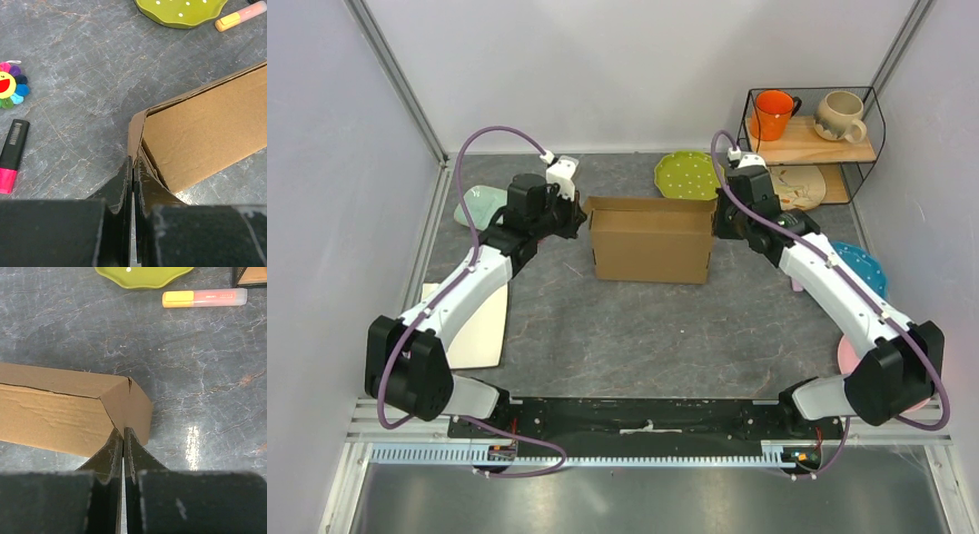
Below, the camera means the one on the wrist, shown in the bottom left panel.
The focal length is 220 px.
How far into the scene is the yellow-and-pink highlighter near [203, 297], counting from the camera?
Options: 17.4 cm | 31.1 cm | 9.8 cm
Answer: 31.1 cm
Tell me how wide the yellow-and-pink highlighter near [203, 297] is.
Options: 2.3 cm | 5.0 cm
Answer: 2.3 cm
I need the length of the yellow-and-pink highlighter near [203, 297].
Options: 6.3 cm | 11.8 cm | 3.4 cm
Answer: 11.8 cm
